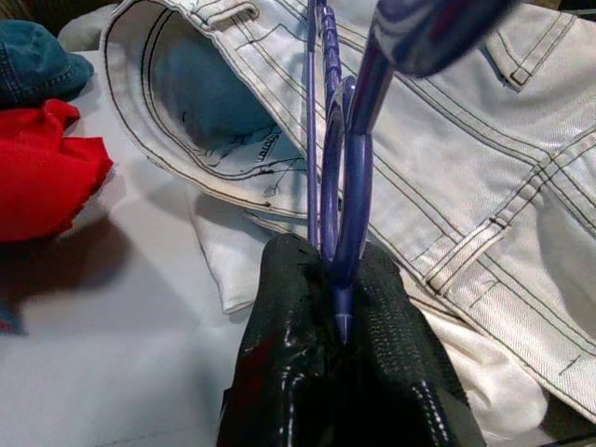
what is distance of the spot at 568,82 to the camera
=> 19.9 centimeters.
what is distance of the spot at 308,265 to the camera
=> 7.5 centimeters.
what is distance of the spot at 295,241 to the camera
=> 8.4 centimeters.
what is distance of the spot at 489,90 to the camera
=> 20.8 centimeters.
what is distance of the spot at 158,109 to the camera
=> 26.9 centimeters.
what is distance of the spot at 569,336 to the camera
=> 17.3 centimeters.
